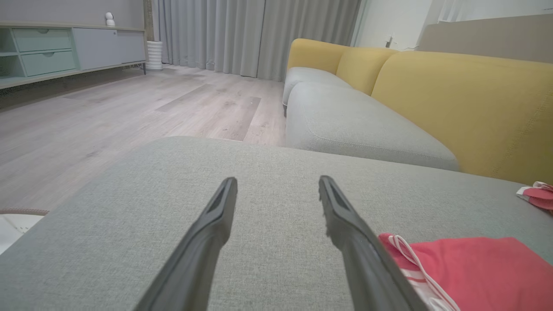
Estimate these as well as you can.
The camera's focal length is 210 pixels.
What's the range from the camera to the spot at pixel 237,248?
23.0 cm
How far off is the spot at pixel 376,18 from whoever took this picture?
254.5 cm
Using depth, how far is the spot at pixel 82,113 from the spot at pixel 376,18?
316.2 cm
